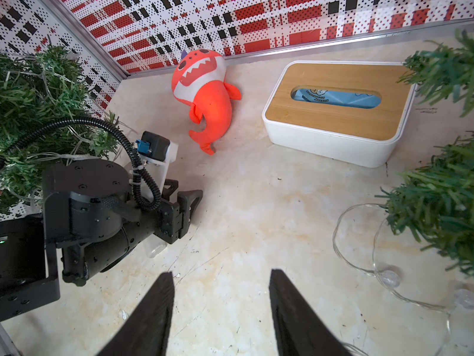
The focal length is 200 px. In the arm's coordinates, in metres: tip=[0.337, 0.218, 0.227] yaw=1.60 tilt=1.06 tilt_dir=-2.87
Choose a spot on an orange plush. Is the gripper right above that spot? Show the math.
Orange plush: at (200, 88)
Going straight down, the gripper lands at: (283, 300)
Error right in the image ≈ -0.096 m
Error up in the image ≈ 0.336 m
Image right, in the arm's axes = (cos(yaw), sin(yaw)) = (cos(1.60), sin(1.60)) = (-0.029, 1.000)
Image up, in the arm's axes = (-sin(yaw), cos(yaw)) = (-1.000, -0.029)
Move = error right × image right + error up × image up = -0.096 × (-0.029, 1.000) + 0.336 × (-1.000, -0.029) = (-0.333, -0.106) m
New position = tip + move = (0.337, 0.218) + (-0.333, -0.106) = (0.004, 0.112) m
Distance to move = √((-0.333)² + (-0.106)²) = 0.349 m
Lined up (within 0.02 m)? 0.349 ≥ 0.02, so no
